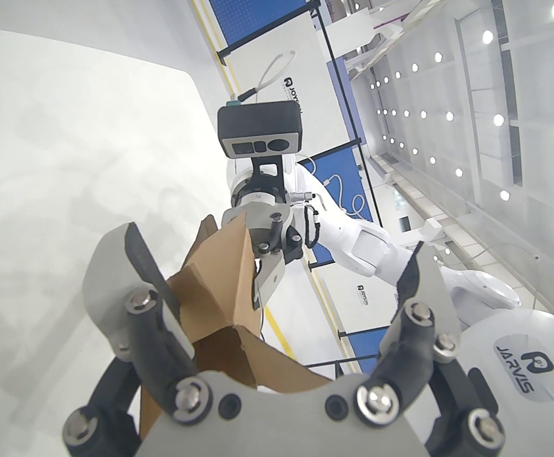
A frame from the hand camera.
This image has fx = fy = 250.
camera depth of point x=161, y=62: 64.5 in
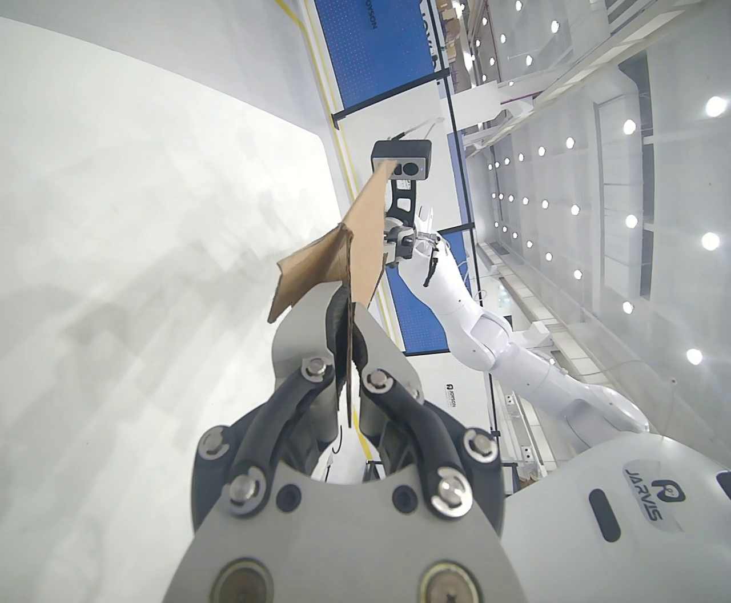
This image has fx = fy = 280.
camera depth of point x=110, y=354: 7.5 in
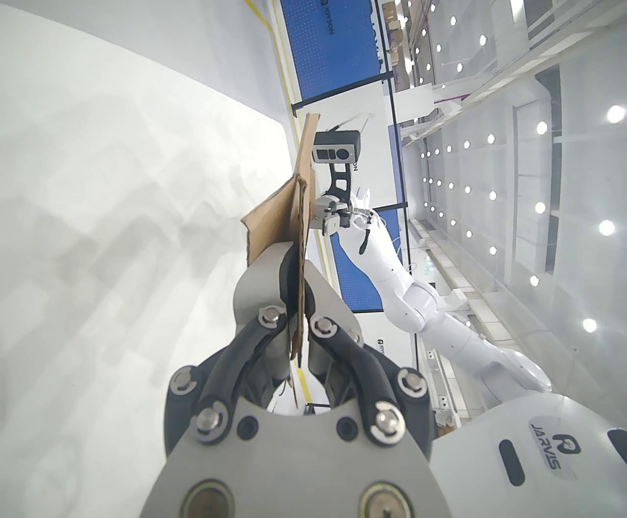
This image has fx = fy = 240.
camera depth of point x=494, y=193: 189.8 in
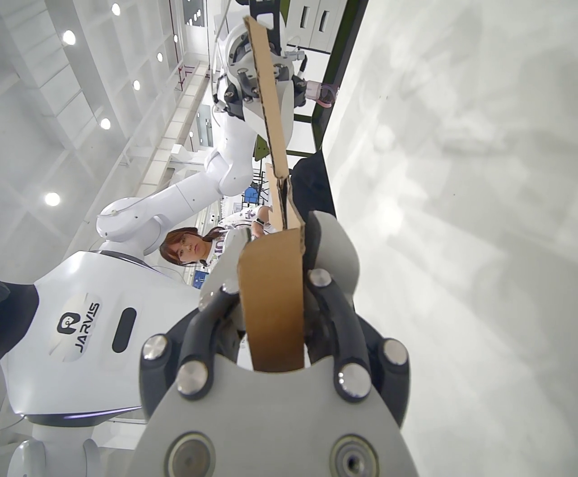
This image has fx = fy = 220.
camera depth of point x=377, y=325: 12.7 in
